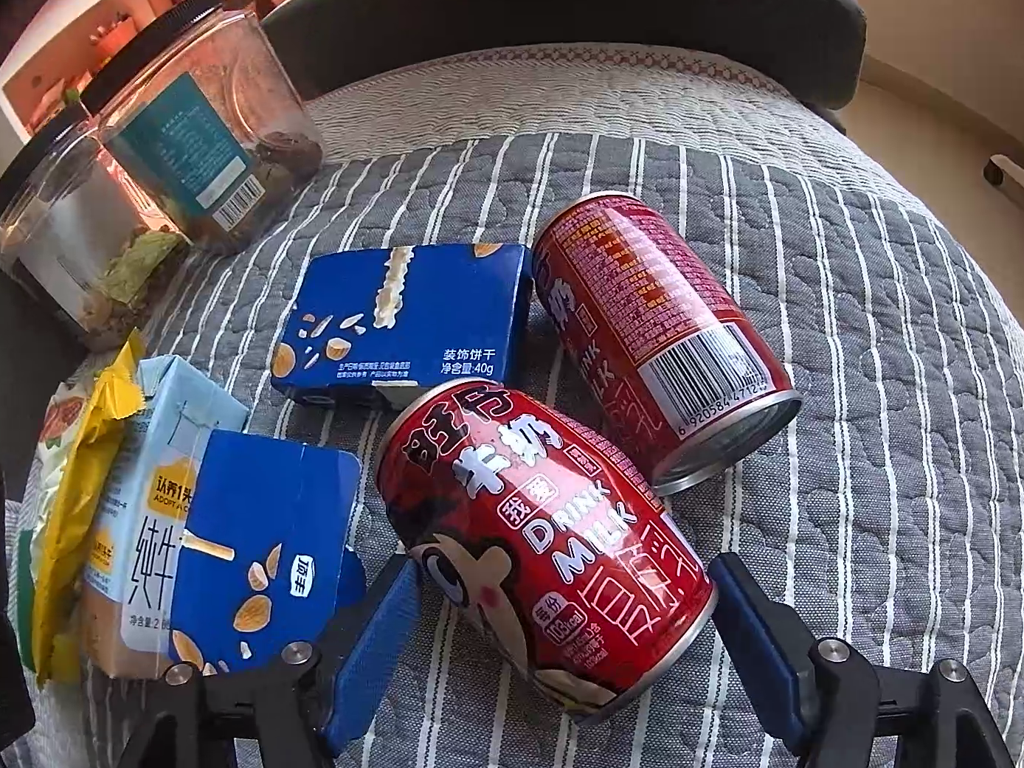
Query: Cropping away the half of the image with the part of the grey striped quilted cover near column 909, row 513, which half would be kept, left or right?
Result: left
Query: Is it true that the part of the grey striped quilted cover near column 909, row 513 is anywhere but the left half of the image?
Result: yes
